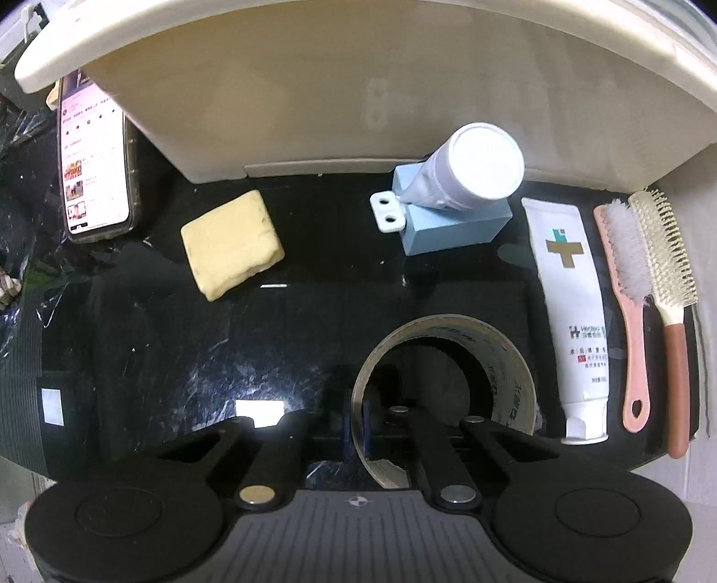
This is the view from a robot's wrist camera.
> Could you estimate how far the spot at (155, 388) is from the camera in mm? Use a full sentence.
The z-distance from the camera to the spot at (155, 388) is 177 mm.
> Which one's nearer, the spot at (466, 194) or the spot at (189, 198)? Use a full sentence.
In this photo, of the spot at (466, 194) and the spot at (189, 198), the one closer to the camera is the spot at (466, 194).
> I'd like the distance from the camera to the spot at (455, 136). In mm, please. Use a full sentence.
Along the camera's viewing axis, the spot at (455, 136) is 112 mm out.
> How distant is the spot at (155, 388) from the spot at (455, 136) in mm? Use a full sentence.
The distance separating the spot at (455, 136) and the spot at (155, 388) is roughly 207 mm.
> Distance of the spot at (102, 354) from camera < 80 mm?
no
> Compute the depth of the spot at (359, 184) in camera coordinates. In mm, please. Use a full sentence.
Relative to the camera, the spot at (359, 184) sits at a depth of 205 mm.
